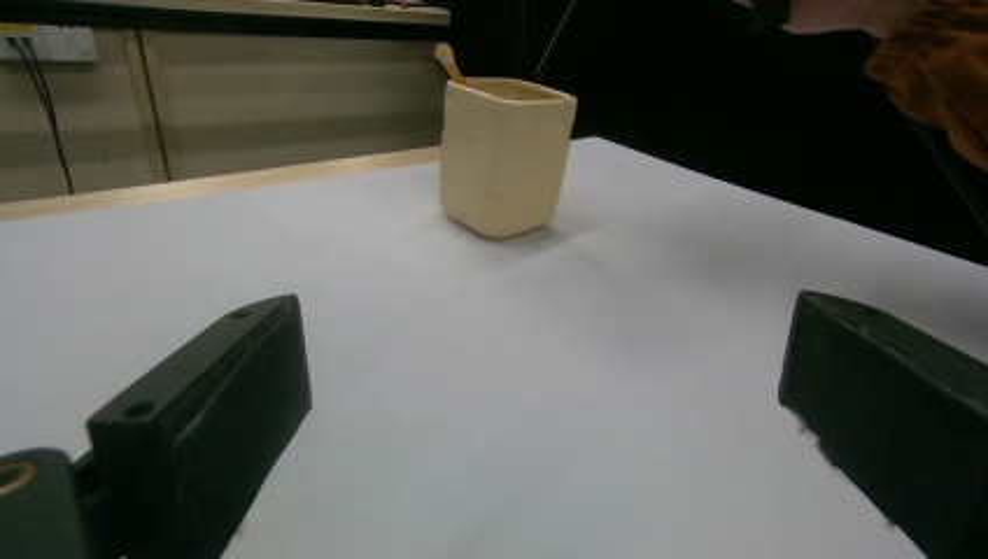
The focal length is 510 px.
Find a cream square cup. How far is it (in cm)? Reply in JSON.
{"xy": [509, 117], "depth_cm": 35.1}
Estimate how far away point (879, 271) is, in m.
0.450
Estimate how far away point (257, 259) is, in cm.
33.7
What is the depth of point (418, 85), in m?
1.760
